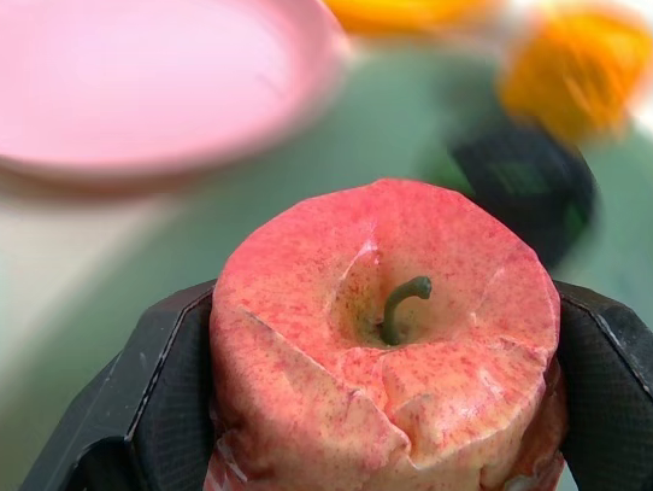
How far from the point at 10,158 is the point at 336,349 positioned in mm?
167

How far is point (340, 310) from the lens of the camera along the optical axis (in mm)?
80

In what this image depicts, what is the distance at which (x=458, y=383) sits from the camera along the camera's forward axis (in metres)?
0.066

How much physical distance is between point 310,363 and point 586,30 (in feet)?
0.709

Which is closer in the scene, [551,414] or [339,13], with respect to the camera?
[551,414]

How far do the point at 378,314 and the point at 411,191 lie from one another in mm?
26

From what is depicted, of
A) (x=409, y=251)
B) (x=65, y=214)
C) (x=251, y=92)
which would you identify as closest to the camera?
(x=409, y=251)

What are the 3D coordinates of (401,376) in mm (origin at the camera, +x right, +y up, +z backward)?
(11, -19, -66)

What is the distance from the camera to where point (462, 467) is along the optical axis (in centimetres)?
6.1

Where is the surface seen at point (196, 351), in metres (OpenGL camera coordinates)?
(-0.020, -0.017, -0.075)

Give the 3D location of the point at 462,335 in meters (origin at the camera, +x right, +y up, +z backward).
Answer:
(0.022, -0.015, -0.077)

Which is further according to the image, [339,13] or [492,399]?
[339,13]

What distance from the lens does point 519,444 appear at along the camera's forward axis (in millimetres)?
68

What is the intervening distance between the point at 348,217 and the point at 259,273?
0.021 metres

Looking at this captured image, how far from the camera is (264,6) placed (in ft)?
0.928

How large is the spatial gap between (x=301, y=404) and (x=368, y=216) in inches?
1.57

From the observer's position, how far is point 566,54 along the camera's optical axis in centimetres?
20.8

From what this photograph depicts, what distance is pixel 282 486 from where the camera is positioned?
6.7 cm

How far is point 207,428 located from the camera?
7.7 cm

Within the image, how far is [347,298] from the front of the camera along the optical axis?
0.082 metres

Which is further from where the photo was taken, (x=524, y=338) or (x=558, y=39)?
(x=558, y=39)

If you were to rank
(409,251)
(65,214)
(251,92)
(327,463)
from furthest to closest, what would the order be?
(251,92)
(65,214)
(409,251)
(327,463)

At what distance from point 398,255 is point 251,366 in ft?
0.113
